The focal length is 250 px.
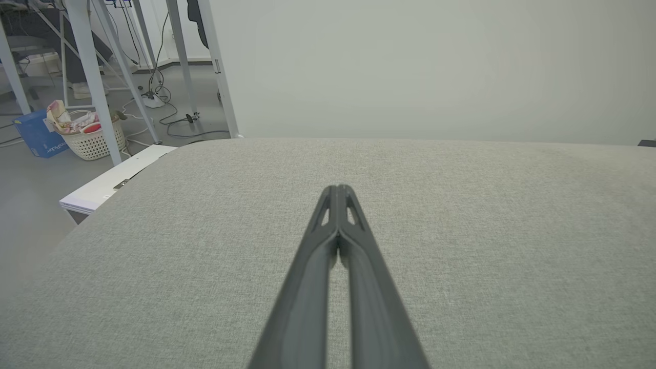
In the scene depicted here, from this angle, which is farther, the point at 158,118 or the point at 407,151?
the point at 158,118

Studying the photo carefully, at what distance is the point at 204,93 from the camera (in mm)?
1983

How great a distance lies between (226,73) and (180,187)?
1.415ft

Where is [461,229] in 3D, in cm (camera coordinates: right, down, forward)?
(14.4, 5.9, 26.8)

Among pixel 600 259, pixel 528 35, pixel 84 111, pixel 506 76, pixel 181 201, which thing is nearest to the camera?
pixel 600 259

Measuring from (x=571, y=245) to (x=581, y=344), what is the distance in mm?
106

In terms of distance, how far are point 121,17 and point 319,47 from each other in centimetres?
248.8

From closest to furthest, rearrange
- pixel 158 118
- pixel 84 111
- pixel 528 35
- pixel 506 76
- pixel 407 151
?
pixel 407 151, pixel 528 35, pixel 506 76, pixel 84 111, pixel 158 118

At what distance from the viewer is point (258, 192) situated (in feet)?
1.08

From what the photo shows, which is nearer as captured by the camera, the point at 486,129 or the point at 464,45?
the point at 464,45

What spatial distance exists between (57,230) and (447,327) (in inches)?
48.39

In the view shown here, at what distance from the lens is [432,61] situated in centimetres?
58.6

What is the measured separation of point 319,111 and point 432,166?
0.40 metres

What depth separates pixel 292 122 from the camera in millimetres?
724

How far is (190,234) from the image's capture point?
0.906ft

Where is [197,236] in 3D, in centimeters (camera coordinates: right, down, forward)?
(-14.5, 6.8, 27.4)

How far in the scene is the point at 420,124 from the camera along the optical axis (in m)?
0.68

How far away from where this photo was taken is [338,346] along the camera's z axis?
186 millimetres

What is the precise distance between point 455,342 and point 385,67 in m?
0.57

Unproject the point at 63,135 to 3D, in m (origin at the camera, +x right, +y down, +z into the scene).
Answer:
(-1.225, -0.187, 1.094)

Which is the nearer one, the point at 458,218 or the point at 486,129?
the point at 458,218

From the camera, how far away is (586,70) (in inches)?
21.82

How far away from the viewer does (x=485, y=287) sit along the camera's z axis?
0.22m
